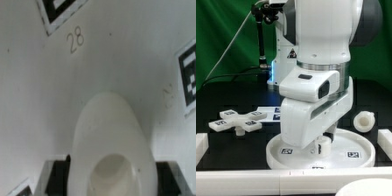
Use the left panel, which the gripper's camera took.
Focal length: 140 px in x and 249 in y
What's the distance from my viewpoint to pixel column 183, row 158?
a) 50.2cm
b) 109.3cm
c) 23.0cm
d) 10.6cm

d)

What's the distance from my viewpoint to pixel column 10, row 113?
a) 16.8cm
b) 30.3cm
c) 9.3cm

c)

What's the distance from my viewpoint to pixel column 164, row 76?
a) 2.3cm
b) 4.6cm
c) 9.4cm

c)

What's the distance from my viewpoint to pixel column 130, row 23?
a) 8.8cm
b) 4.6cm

a)

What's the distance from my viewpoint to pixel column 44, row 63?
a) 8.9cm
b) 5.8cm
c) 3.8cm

a)

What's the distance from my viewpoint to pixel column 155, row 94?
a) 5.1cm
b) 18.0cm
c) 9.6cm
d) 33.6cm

c)

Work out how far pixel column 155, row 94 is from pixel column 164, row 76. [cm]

0.8cm

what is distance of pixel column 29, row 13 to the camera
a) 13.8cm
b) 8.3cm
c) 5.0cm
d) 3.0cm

b)

